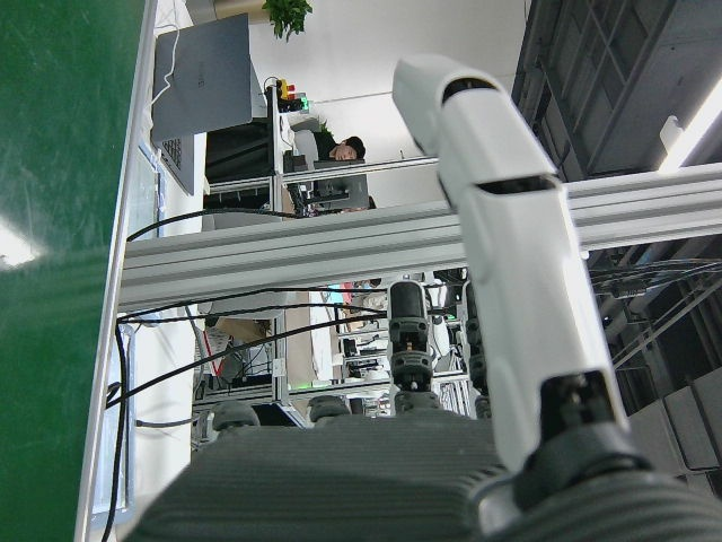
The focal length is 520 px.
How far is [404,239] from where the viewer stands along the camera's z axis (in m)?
0.46

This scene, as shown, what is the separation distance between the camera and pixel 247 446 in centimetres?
10.4

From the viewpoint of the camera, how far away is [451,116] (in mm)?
123

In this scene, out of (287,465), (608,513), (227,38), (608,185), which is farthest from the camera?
(227,38)

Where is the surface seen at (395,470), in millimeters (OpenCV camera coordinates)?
(6, 36, 96)

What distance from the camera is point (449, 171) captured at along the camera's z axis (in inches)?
4.78

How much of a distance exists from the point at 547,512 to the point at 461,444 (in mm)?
31

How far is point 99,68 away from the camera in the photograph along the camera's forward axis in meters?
0.34

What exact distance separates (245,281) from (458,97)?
1.230 ft

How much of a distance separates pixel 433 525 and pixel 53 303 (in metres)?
0.24

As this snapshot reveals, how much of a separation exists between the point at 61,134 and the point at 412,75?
0.22 meters

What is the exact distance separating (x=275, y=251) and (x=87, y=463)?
244mm

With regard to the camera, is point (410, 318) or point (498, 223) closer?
point (498, 223)

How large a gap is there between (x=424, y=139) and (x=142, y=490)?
3.053ft

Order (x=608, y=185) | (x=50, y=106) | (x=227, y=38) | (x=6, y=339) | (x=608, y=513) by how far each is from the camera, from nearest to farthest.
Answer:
(x=608, y=513), (x=6, y=339), (x=50, y=106), (x=608, y=185), (x=227, y=38)

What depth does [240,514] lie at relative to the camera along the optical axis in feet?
0.28

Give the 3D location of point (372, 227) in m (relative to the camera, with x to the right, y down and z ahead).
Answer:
(0.009, -0.042, 0.470)

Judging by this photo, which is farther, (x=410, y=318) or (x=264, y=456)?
(x=410, y=318)

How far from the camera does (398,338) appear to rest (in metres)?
0.25

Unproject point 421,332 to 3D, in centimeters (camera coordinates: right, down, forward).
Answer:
(2.7, 2.7, 24.2)

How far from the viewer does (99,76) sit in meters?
0.34

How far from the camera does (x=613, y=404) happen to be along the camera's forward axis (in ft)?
0.28

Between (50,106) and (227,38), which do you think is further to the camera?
(227,38)
